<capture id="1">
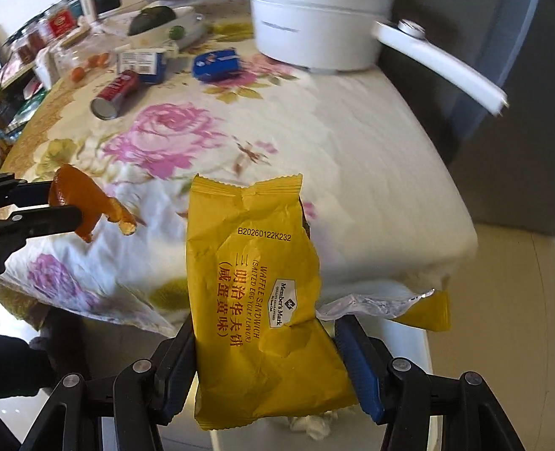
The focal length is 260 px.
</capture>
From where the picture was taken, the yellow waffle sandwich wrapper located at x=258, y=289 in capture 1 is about 108 millimetres away.
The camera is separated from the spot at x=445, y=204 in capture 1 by 232 millimetres.
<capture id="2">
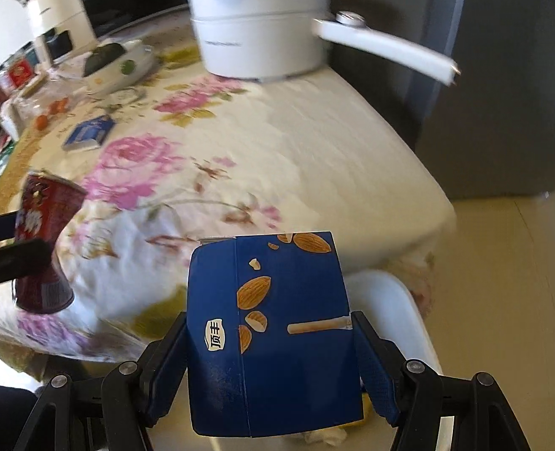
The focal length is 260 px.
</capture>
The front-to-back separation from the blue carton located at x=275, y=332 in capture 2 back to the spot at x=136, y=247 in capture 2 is 118 millimetres.
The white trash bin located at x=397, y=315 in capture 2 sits 239 millimetres from the camera.
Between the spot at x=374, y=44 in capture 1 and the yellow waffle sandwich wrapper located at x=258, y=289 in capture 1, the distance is 398 millimetres.
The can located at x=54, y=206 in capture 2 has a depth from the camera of 103 millimetres.
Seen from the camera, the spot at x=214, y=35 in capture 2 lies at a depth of 300 millimetres.
